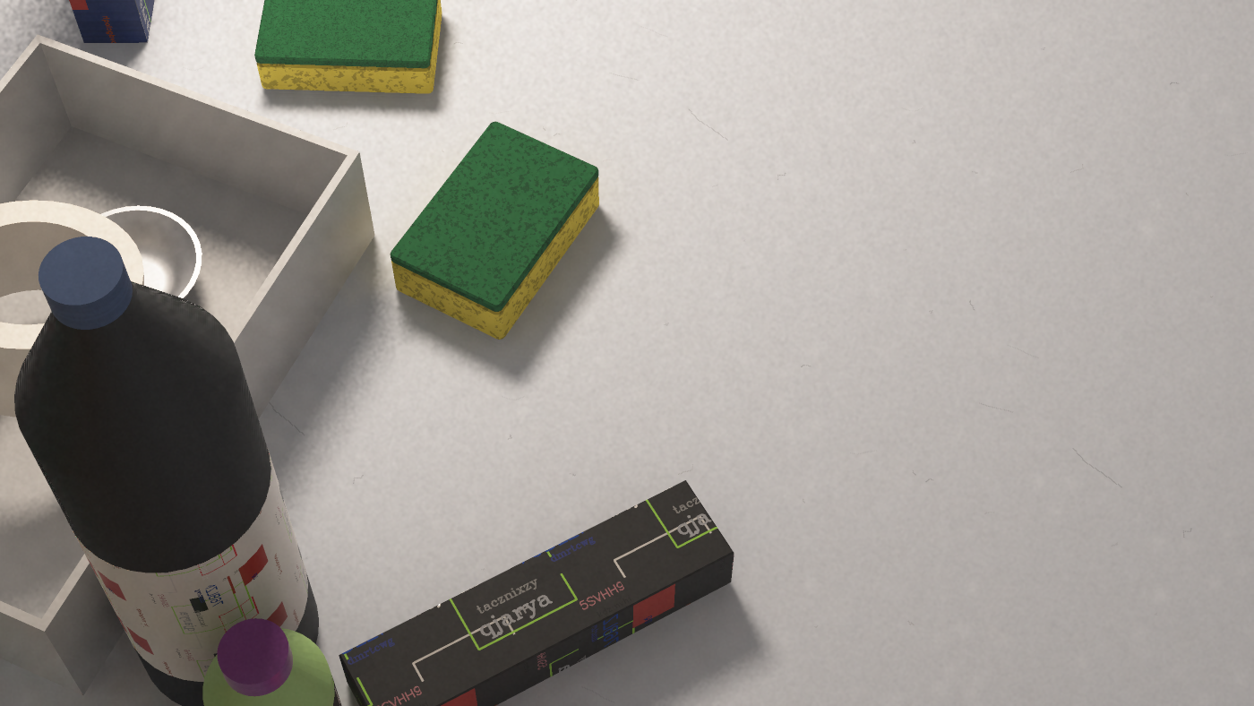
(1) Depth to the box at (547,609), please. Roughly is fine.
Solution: About 93 centimeters
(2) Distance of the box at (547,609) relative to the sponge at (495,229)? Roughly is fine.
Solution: About 23 centimeters
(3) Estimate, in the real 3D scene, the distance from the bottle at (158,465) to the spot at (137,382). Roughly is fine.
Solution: About 4 centimeters
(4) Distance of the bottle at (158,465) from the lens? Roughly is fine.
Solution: About 74 centimeters
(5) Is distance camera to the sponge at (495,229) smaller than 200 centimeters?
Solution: Yes
